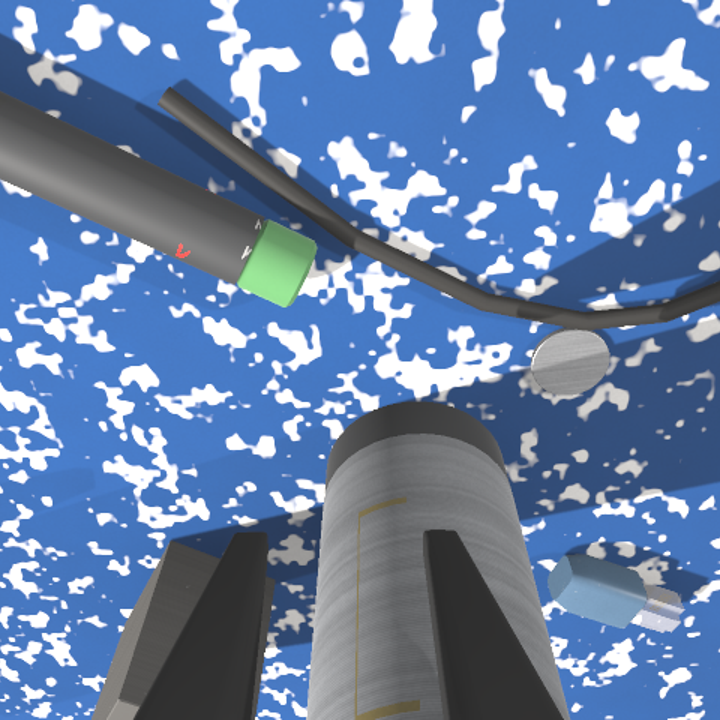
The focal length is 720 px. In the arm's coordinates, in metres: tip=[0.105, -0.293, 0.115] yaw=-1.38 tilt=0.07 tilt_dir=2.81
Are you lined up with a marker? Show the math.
Marker: at (83, 173)
Spot straight below the gripper: (352, 370)
Error right in the picture ≈ -0.055 m
Error up in the picture ≈ 0.057 m
Picture right, in the arm's axes = (cos(yaw), sin(yaw)) = (cos(-1.38), sin(-1.38)) = (0.190, -0.982)
Picture up, in the arm's axes = (-sin(yaw), cos(yaw)) = (0.982, 0.190)
Move = error right × picture right + error up × picture up = -0.055 × (0.190, -0.982) + 0.057 × (0.982, 0.190) = (0.046, 0.065) m
Target = tip + move = (0.105, -0.293) + (0.046, 0.065) = (0.151, -0.228) m
Length of the move = √(0.046² + 0.065²) = 0.080 m
Lined up (within 0.02 m)? 0.080 ≥ 0.02, so no
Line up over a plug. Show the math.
Plug: at (612, 594)
Spot straight below the gripper: (352, 370)
Error right in the picture ≈ 0.078 m
Error up in the picture ≈ -0.068 m
Picture right, in the arm's axes = (cos(yaw), sin(yaw)) = (cos(-1.38), sin(-1.38)) = (0.190, -0.982)
Picture up, in the arm's axes = (-sin(yaw), cos(yaw)) = (0.982, 0.190)
Move = error right × picture right + error up × picture up = 0.078 × (0.190, -0.982) + (-0.068) × (0.982, 0.190) = (-0.052, -0.090) m
Target = tip + move = (0.105, -0.293) + (-0.052, -0.090) = (0.053, -0.383) m
Length of the move = √((-0.052)² + (-0.090)²) = 0.104 m
Lined up before moving (within 0.02 m)? 0.104 ≥ 0.02, so no
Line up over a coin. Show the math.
Coin: at (570, 360)
Spot straight below the gripper: (352, 370)
Error right in the picture ≈ 0.056 m
Error up in the picture ≈ 0.004 m
Picture right, in the arm's axes = (cos(yaw), sin(yaw)) = (cos(-1.38), sin(-1.38)) = (0.190, -0.982)
Picture up, in the arm's axes = (-sin(yaw), cos(yaw)) = (0.982, 0.190)
Move = error right × picture right + error up × picture up = 0.056 × (0.190, -0.982) + 0.004 × (0.982, 0.190) = (0.015, -0.054) m
Target = tip + move = (0.105, -0.293) + (0.015, -0.054) = (0.120, -0.347) m
Length of the move = √(0.015² + (-0.054)²) = 0.056 m
Lined up before moving (within 0.02 m)? 0.056 ≥ 0.02, so no
